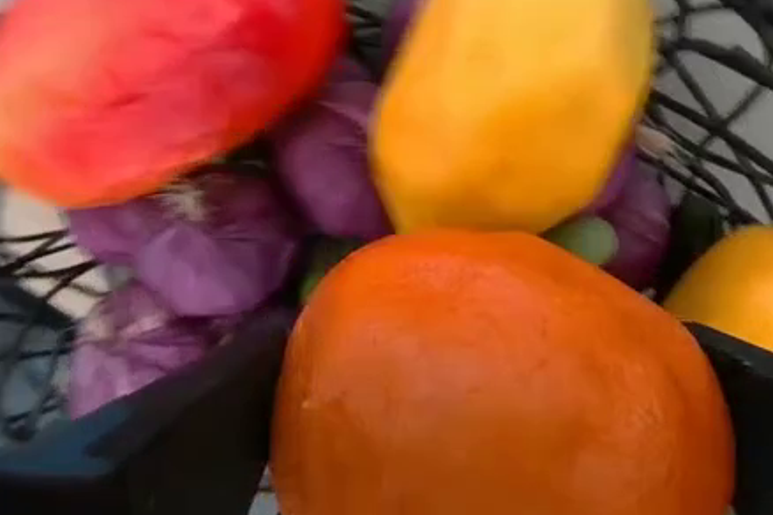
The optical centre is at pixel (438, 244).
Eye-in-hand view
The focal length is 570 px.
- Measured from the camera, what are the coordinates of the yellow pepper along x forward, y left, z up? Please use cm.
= (11.1, -1.5, 3.4)
